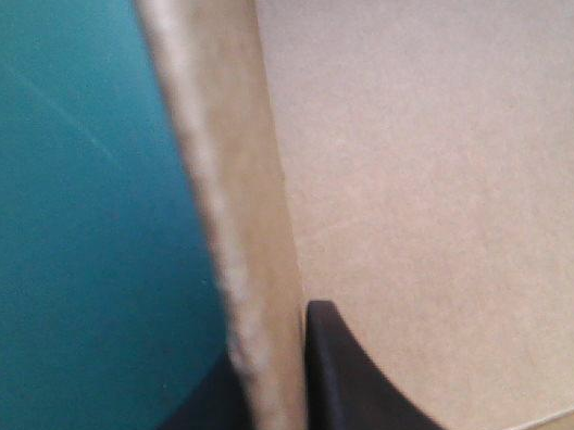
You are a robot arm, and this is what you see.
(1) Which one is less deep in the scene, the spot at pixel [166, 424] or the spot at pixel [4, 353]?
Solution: the spot at pixel [166, 424]
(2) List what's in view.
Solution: A tan cardboard-like edge, a pale brown panel, a teal surface and dark shapes that look like gripper tips.
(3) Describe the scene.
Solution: This is a blurry close-up of a tan, cardboard-like edge running down the image. To its left is a plain teal surface, and to its right is a flat, pale brown surface. Dark, pointed shapes, probably gripper fingertips, come in at the bottom on both sides of the edge.
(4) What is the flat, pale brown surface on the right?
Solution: Probably cardboard, likely part of a box
